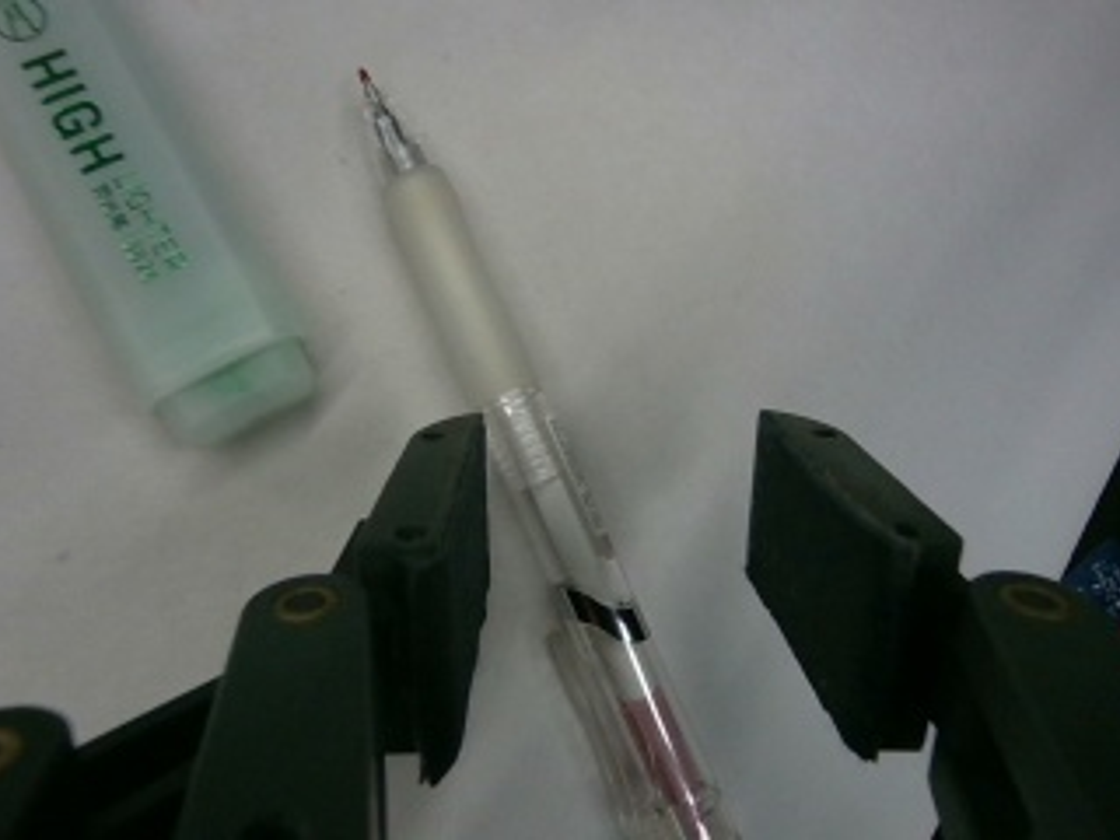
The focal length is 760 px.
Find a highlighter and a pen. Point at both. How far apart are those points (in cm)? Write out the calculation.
Highlighter: pixel (197, 316), depth ≈ 10.7 cm
Pen: pixel (659, 785), depth ≈ 12.0 cm
Offset across the image ≈ 9.9 cm
Depth offset = 12.0 − 10.7 = 1.3 cm
Total distance = √(offset across the image² + depth offset²) = √(9.9² + 1.3²) = 10.0 cm
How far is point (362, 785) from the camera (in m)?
0.048
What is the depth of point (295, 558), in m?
0.119
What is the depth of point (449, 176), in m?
0.133
